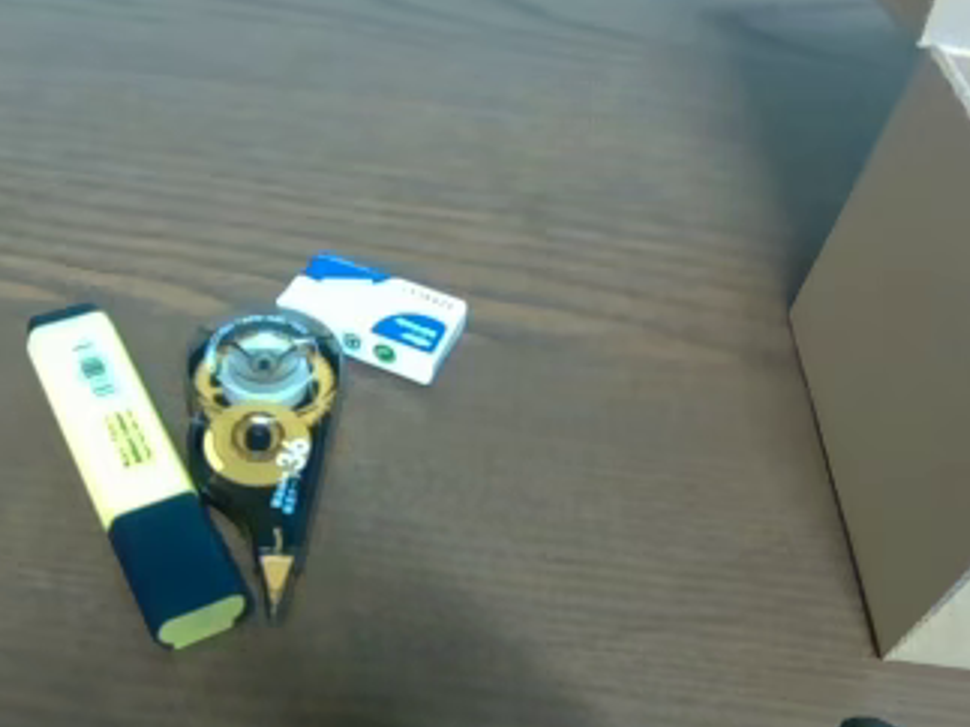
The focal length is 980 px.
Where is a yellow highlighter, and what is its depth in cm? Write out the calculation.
Position in the image: (184, 578)
Edge pixels: (91, 491), (176, 453)
Apparent size = √((176 − 91)² + (491 − 453)²) = 93 px
Physical size ≈ 2.4 cm
Distance from the camera = focal length × physical size ÷ apparent size = 980 × 2.4 ÷ 93 = 25.3 cm
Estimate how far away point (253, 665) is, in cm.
23.7
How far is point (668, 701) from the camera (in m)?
0.24
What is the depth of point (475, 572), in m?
0.26
